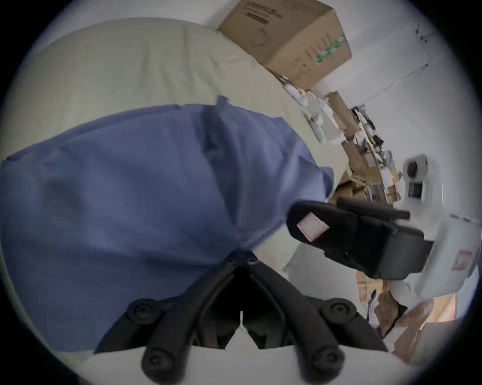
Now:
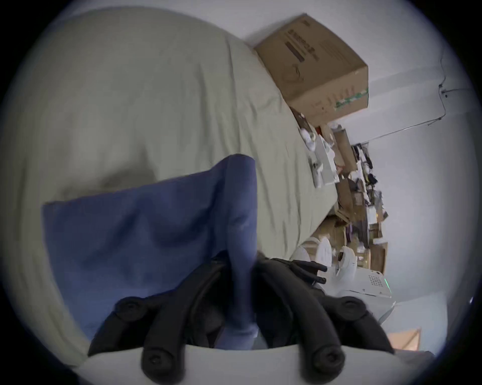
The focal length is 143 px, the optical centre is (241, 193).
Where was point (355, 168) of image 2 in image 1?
[359, 129]
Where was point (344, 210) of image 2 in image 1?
[358, 175]
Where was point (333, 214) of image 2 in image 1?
[347, 180]
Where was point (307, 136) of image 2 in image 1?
[295, 92]
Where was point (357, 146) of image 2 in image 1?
[354, 109]
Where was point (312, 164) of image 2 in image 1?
[309, 119]
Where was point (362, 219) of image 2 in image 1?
[378, 184]
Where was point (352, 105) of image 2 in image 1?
[334, 58]
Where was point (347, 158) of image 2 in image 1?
[347, 120]
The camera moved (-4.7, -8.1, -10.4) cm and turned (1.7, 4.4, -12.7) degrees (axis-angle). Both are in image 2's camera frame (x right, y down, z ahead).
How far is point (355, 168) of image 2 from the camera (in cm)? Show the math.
Match in image 1: (359, 129)
Lens distortion: too large to triangulate
Depth ≈ 131.6 cm
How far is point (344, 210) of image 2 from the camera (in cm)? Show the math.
Match in image 1: (358, 175)
Lens distortion: too large to triangulate
Depth ≈ 124.1 cm
